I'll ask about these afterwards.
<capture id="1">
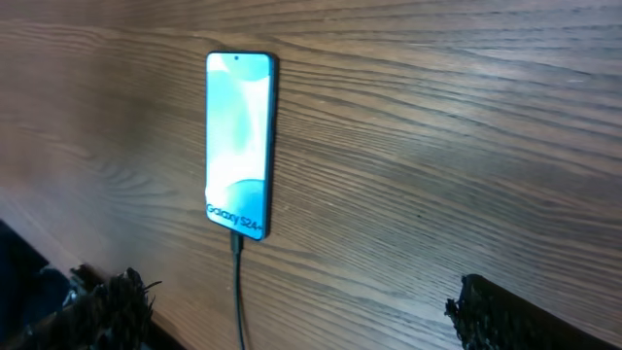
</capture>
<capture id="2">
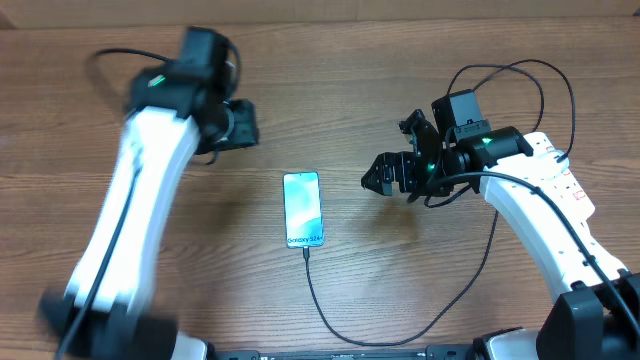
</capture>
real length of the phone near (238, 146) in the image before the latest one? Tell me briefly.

Around 15.4 centimeters long.

